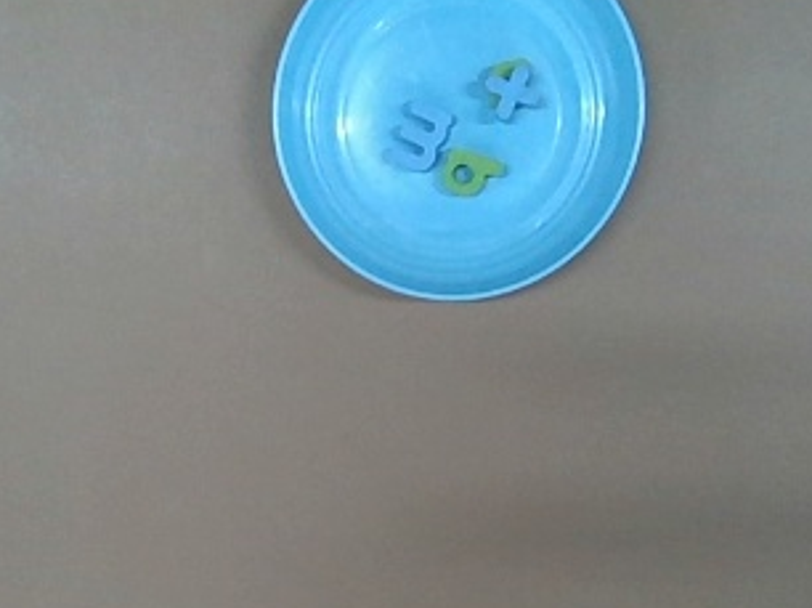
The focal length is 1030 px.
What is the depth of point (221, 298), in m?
0.602
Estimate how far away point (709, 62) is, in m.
0.567
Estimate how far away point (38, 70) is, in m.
0.578
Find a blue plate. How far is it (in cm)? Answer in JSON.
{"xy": [372, 25], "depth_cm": 55.9}
